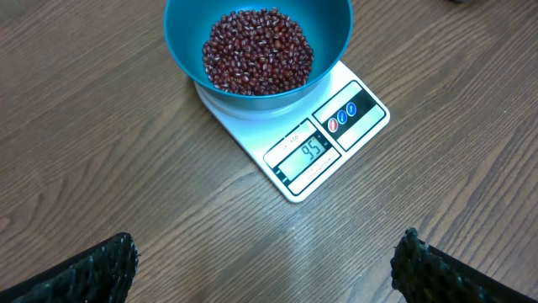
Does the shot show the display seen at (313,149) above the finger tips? Yes.
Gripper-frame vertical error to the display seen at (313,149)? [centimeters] Shift 5.2 centimeters down.
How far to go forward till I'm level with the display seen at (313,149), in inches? It's 7.5 inches.
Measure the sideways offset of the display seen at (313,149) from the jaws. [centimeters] About 4.6 centimeters to the right.
